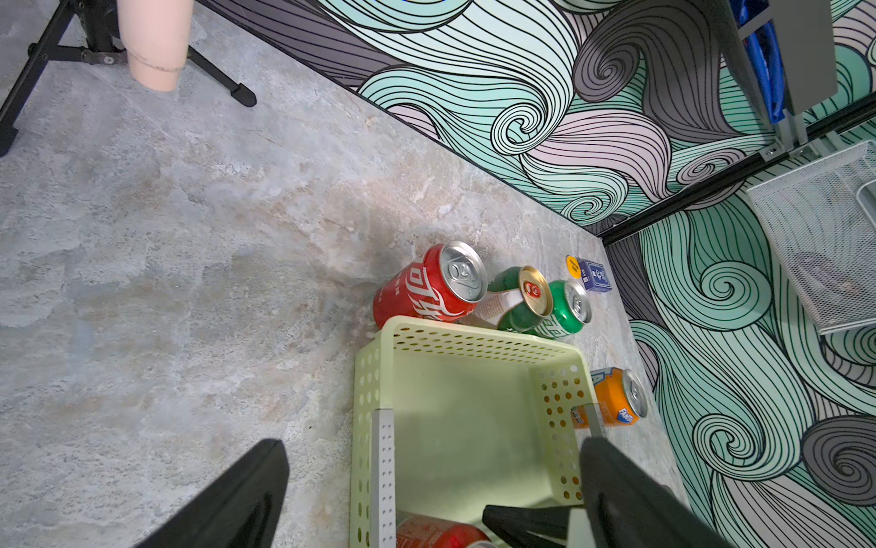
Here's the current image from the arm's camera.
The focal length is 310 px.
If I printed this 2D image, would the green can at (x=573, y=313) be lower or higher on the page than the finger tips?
higher

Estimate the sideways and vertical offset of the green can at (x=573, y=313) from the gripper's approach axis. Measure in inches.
6.5 in to the right / 4.2 in down

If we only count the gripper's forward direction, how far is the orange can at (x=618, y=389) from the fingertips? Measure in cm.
about 20.8 cm

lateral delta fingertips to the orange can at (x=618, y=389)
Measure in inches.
8.8 in to the right

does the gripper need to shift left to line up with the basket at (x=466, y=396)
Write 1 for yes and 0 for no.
0

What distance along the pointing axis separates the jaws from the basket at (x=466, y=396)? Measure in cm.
about 19.9 cm

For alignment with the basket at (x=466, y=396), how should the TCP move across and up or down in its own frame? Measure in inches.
1.6 in to the right / 7.4 in down

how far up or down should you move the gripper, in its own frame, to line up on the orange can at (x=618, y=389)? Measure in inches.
7.3 in down

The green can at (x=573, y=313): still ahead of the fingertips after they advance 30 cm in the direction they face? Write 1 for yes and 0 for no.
0

